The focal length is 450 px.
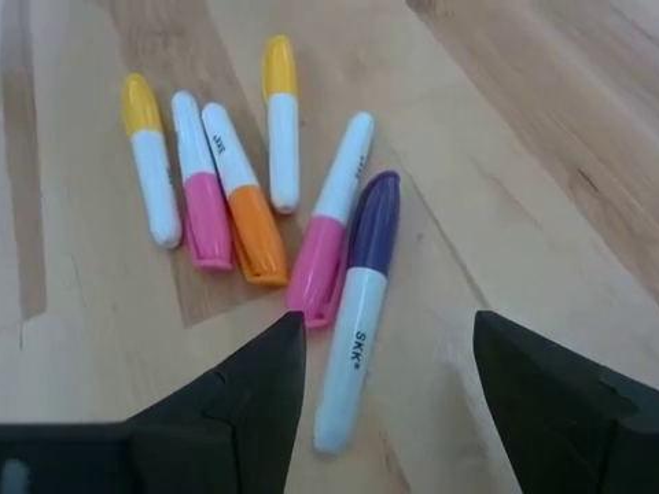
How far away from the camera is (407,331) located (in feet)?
0.435

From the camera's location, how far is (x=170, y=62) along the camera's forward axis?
210 millimetres

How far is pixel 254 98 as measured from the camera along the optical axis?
191mm

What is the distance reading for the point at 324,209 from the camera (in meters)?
0.145

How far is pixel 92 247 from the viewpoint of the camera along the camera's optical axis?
0.537ft

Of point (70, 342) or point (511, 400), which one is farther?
point (70, 342)

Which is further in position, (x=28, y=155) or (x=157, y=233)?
(x=28, y=155)

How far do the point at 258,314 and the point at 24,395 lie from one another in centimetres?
7.6

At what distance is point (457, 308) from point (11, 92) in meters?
0.225

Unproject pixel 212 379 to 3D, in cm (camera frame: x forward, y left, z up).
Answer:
(7.2, 1.9, -2.1)

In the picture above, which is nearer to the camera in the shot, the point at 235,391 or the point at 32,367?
the point at 235,391

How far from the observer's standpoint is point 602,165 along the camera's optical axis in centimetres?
15.1

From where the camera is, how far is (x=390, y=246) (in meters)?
0.137

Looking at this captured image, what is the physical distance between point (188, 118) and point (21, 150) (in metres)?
0.079

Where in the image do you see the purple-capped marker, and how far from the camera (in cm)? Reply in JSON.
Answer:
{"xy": [356, 309], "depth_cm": 12.7}

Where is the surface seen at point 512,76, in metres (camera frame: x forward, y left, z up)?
(0.177, -0.074, 0.069)

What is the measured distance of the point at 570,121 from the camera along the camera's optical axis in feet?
0.531

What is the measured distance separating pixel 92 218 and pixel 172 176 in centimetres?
3.3
